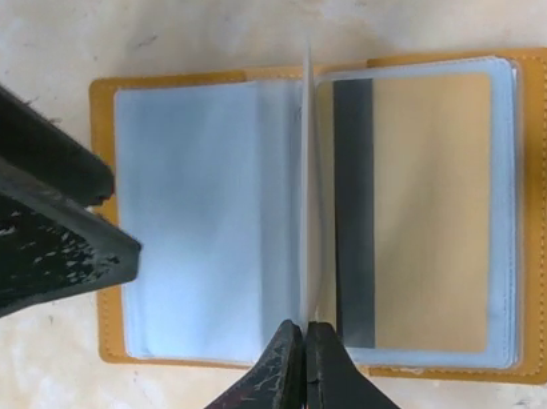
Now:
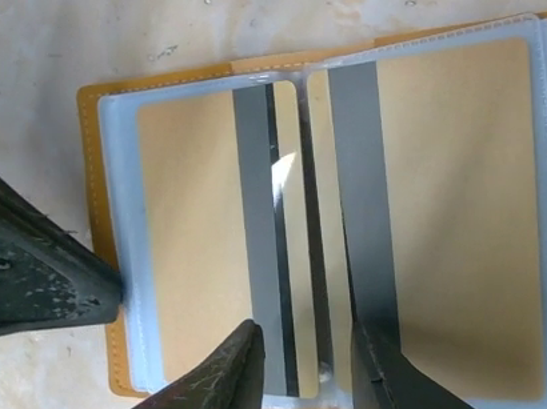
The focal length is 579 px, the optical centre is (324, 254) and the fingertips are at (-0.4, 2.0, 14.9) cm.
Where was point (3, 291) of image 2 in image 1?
[7, 260]
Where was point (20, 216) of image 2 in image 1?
[22, 167]
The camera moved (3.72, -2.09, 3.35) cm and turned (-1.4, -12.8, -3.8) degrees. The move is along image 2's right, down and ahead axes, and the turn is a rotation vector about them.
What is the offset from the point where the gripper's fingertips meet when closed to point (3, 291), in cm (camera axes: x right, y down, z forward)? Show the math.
Match in image 1: (7, 260)
Lens distortion: small
Corrected for the turn = (7, 260) rotated by (1.4, 12.8, 3.8) degrees = (160, 231)
Disparity in x = 160 - 3 = 157 px
Pixels from centre = 160 - 324 = -164 px
Depth = (focal length · move right - pixels from centre · move ahead) / disparity = (579 · 3.72 - (-164) · 3.35) / 157 = (2153.88 - (-549.4)) / 157 = 2703.28 / 157 = 17.2 cm
Right of the camera = (x - centre x) · depth / focal length = (3 - 324) · 17.2 / 579 = -9.5 cm
Down from the camera = (y - centre y) · depth / focal length = (291 - 254) · 17.2 / 579 = 1.1 cm
From the fingertips = (right, down, depth) - fingertips = (-9.5, 1.1, 17.2) - (-0.4, 2.0, 14.9) = (-9.1, -0.9, 2.3) cm
Would the fingertips close on that exact spot? no
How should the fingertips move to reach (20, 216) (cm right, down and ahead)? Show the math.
Match in image 1: (22, 167)
Lens distortion: small
Corrected for the turn = (22, 167) rotated by (1.4, 12.8, 3.8) degrees = (177, 146)
Disparity in x = 177 - 20 = 157 px
Pixels from centre = 177 - 324 = -147 px
Depth = (focal length · move right - pixels from centre · move ahead) / disparity = (579 · 3.72 - (-147) · 3.35) / 157 = (2153.88 - (-492.45)) / 157 = 2646.33 / 157 = 16.9 cm
Right of the camera = (x - centre x) · depth / focal length = (20 - 324) · 16.9 / 579 = -8.9 cm
Down from the camera = (y - centre y) · depth / focal length = (216 - 254) · 16.9 / 579 = -1.1 cm
From the fingertips = (right, down, depth) - fingertips = (-8.9, -1.1, 16.9) - (-0.4, 2.0, 14.9) = (-8.5, -3.1, 2.0) cm
Would the fingertips close on that exact spot? no
